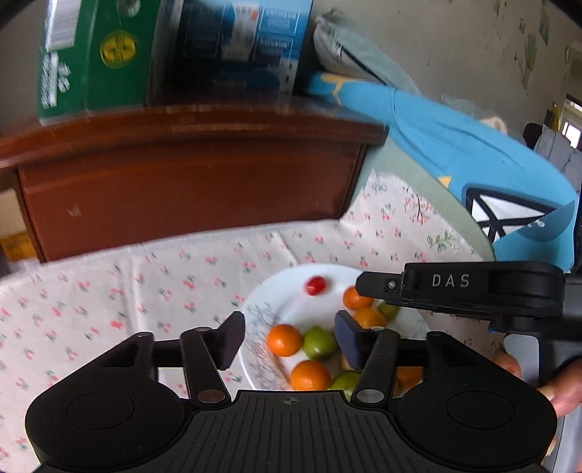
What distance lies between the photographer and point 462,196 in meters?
0.27

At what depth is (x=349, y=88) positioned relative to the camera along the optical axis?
0.39 metres

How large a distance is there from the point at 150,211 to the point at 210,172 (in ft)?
0.26

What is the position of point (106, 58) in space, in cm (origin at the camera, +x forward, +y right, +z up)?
(14.1, -15.3, 15.9)

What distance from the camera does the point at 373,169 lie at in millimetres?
380

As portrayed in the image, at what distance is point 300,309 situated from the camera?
0.899 ft

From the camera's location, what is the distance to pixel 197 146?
0.25 m

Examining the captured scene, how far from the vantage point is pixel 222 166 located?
0.917 ft

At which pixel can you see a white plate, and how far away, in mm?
[256, 309], 252 mm

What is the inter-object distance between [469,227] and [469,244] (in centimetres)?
1.9

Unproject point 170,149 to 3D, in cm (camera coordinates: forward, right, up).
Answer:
(23.6, -11.9, 10.0)

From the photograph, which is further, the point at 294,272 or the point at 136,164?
the point at 294,272

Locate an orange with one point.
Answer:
[284, 340]

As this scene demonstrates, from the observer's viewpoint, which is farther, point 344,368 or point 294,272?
point 294,272

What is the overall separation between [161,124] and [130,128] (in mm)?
29

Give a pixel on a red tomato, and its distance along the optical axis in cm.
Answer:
(315, 285), 29.0 cm

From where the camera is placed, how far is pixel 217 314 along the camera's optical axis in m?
0.25

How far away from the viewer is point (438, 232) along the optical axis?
29.8cm

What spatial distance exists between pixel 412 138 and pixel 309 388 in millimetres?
315
